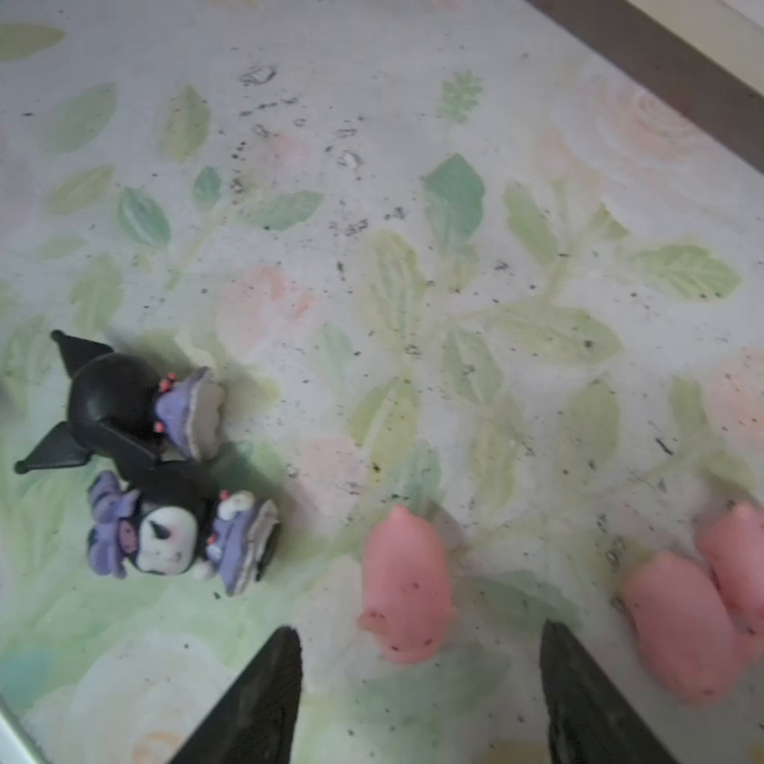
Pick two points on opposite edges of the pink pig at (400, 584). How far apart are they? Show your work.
Physical size ~ 3.0 cm
Edges: (363, 581), (450, 589)
Apparent size = sqrt((450 - 363)**2 + (589 - 581)**2) = 87 px
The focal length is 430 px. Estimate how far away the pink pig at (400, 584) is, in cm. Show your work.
Depth = focal length * physical size / apparent size = 430 * 3.0 / 87 = 14.8 cm
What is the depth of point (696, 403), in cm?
18.9
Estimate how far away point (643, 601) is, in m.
0.154
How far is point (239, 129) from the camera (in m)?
0.216
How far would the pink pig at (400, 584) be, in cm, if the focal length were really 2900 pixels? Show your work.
Depth = focal length * physical size / apparent size = 2900 * 3.0 / 87 = 100.0 cm
